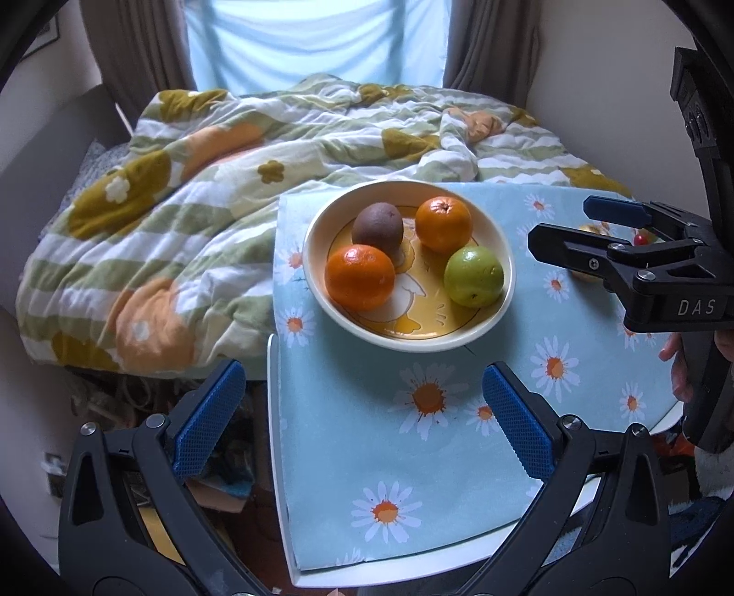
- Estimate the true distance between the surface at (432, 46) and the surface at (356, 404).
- About 163.8 cm
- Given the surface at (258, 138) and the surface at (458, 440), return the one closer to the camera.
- The surface at (458, 440)
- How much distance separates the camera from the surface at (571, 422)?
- About 6.0 cm
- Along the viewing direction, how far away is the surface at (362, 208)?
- About 30.5 cm
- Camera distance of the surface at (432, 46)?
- About 108.2 cm
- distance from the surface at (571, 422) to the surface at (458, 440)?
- About 15.5 cm
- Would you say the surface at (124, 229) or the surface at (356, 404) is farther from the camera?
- The surface at (124, 229)
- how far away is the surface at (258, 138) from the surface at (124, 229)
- About 45.6 cm
